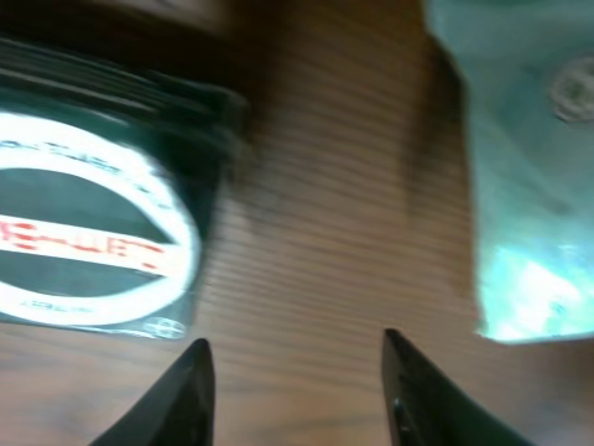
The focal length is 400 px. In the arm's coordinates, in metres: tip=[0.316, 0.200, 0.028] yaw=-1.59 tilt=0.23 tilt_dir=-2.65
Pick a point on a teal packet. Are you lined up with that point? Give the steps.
Teal packet: at (572, 63)
Spot straight below the gripper: (273, 262)
Gap right in the image ≈ 0.049 m
Gap up in the image ≈ 0.066 m
Image right, in the arm's axes = (cos(yaw), sin(yaw)) = (cos(-1.59), sin(-1.59)) = (-0.019, -1.000)
Image up, in the arm's axes = (-sin(yaw), cos(yaw)) = (1.000, -0.019)
Move = gap right * image right + gap up * image up = 0.049 * (-0.019, -1.000) + 0.066 * (1.000, -0.019) = (0.065, -0.050) m
Target = tip + move = (0.316, 0.200) + (0.065, -0.050) = (0.381, 0.150) m
Distance to move = sqrt(0.065^2 + (-0.050)^2) = 0.082 m
Lined up (within 0.02 m)? 0.082 >= 0.02, so no
